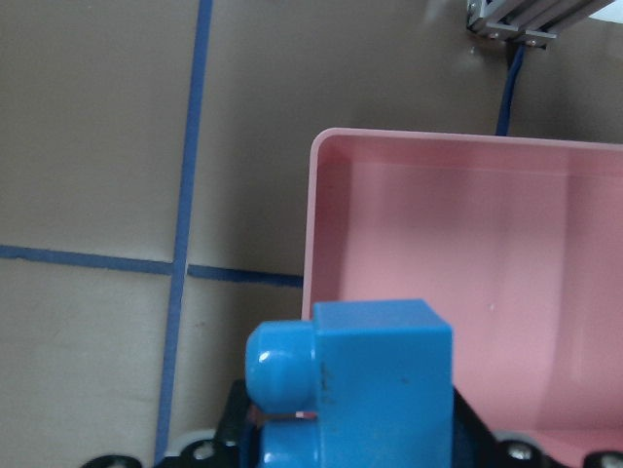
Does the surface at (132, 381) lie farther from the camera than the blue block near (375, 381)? Yes.
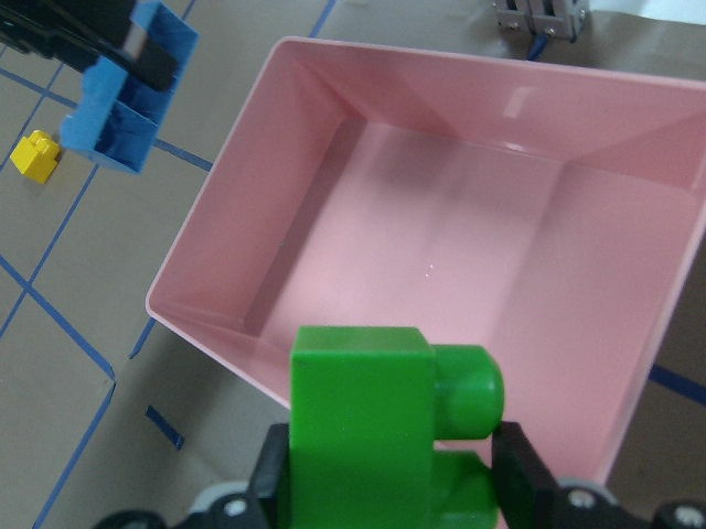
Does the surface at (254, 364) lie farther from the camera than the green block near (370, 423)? Yes.
